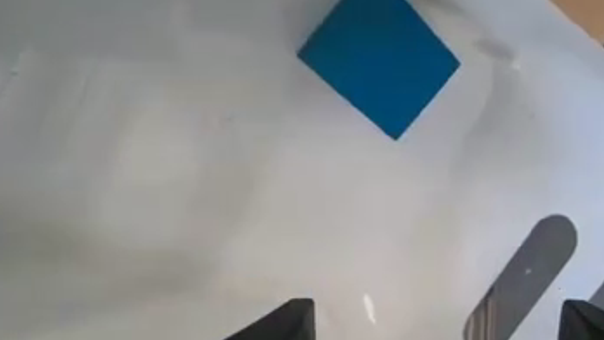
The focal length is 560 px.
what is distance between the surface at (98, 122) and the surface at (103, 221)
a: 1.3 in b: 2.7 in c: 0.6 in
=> a
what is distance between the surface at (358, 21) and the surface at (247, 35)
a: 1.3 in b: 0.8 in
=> a
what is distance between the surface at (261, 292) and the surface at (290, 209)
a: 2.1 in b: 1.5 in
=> b
